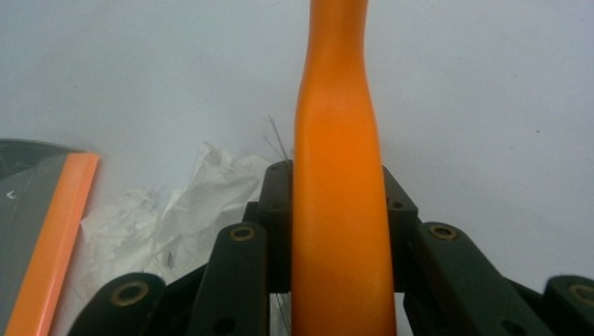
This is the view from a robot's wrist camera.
farther of the paper near 189,203 and point 415,321: The paper near 189,203.
Distance (the paper near 189,203, the orange lip near 60,226): 0.071 m.
line length point 152,154 to the handle near 339,140: 0.141 m.
viewer distance to the orange lip near 60,226: 0.164 m.
point 188,179 to point 224,254 dist: 0.116 m.
larger camera distance the handle near 339,140 or point 188,179: Point 188,179.
more distant of point 224,254 / point 406,108: Point 406,108.
point 122,59/point 213,146 closer to camera: Point 213,146.
